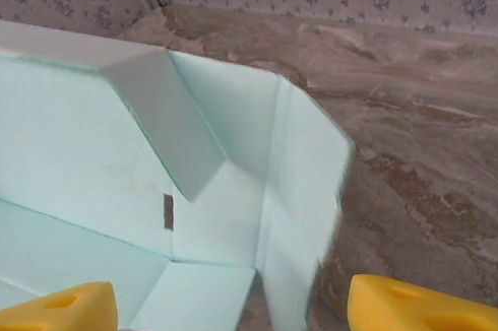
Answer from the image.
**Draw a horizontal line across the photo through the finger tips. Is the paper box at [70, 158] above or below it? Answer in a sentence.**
The paper box at [70, 158] appears above the finger tips in the photo.

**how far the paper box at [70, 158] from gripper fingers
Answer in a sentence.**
Distance is 4.8 inches.

